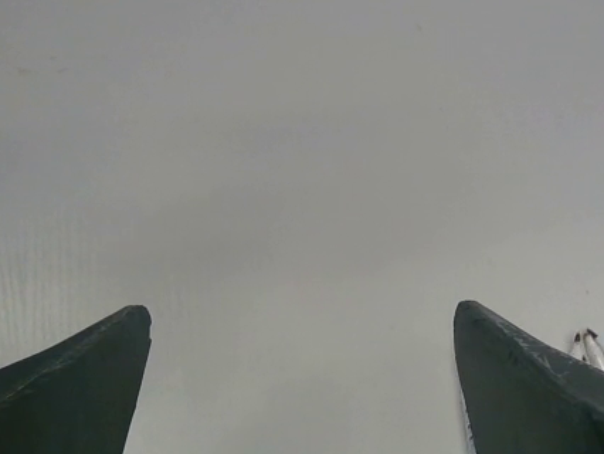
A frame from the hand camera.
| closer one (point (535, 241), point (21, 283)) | point (21, 283) |
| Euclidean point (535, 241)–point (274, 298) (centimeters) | 17.9 |
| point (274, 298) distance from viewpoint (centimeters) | 30.5 |
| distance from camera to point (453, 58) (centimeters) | 40.1 |
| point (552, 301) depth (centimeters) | 34.1 |
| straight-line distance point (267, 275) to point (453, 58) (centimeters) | 22.0 |
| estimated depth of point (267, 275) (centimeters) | 30.9 |
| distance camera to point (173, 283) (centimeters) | 29.7 |
